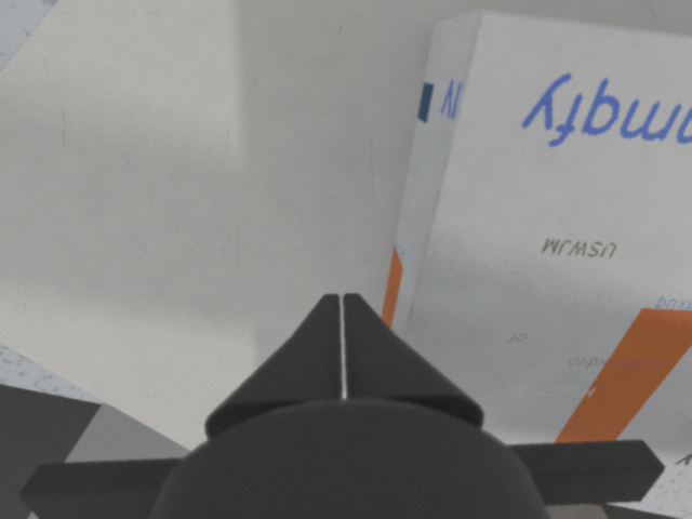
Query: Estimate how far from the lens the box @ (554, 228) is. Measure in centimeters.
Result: 9.8cm
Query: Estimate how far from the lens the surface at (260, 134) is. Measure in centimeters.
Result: 11.6cm
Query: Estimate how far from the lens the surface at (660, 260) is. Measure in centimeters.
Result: 10.5cm
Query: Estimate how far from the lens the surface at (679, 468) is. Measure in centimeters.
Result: 24.0cm
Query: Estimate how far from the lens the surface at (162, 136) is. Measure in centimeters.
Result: 11.5cm
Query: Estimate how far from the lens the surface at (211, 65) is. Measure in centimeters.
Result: 10.6cm
